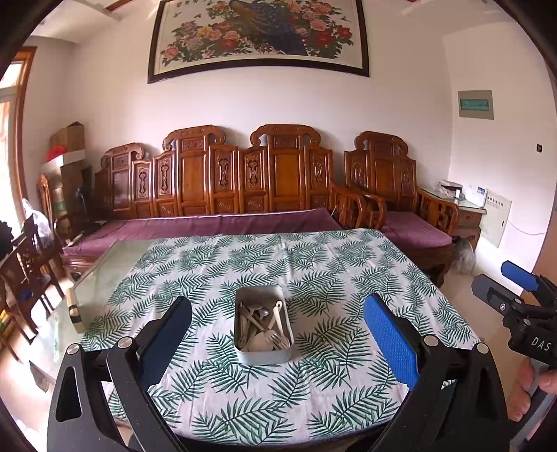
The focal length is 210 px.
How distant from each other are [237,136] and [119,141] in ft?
3.588

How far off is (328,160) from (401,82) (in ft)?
3.588

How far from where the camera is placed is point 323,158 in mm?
1515

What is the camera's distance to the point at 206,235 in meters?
1.209

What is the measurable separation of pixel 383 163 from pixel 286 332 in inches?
62.69

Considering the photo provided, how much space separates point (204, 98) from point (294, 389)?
1.777 metres

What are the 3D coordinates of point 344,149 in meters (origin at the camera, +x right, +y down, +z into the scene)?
(0.523, -0.691, 1.546)

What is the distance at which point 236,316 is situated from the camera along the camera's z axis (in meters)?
0.472

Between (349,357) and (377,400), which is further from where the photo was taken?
(349,357)

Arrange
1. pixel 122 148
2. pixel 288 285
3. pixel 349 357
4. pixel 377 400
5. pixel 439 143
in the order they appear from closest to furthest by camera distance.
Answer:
pixel 377 400 < pixel 349 357 < pixel 288 285 < pixel 122 148 < pixel 439 143

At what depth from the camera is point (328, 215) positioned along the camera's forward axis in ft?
4.849

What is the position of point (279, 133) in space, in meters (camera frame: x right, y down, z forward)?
(0.011, -0.759, 1.444)

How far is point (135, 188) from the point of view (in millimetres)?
1469

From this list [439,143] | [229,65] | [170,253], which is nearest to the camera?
[170,253]

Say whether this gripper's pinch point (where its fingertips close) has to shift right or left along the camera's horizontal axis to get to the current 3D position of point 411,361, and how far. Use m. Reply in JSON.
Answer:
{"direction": "right", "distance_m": 0.053}

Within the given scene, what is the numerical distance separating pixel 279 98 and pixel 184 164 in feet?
2.878

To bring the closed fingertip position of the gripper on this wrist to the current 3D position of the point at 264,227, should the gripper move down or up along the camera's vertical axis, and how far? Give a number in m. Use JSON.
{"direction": "up", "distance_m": 0.088}

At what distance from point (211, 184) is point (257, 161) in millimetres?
385

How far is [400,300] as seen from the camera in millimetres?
551

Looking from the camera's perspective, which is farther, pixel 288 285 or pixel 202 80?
pixel 202 80

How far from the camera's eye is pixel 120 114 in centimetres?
126.2

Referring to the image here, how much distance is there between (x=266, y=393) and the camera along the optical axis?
33.2cm

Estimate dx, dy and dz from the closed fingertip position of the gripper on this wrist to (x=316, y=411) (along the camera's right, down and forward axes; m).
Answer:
(0.071, 0.285, 0.161)

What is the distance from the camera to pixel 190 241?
0.902 metres

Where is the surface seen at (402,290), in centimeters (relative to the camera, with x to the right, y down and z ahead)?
(40.1, 17.4, 58.9)

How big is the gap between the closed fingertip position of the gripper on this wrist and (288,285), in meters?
0.525

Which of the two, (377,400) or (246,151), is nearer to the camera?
(377,400)
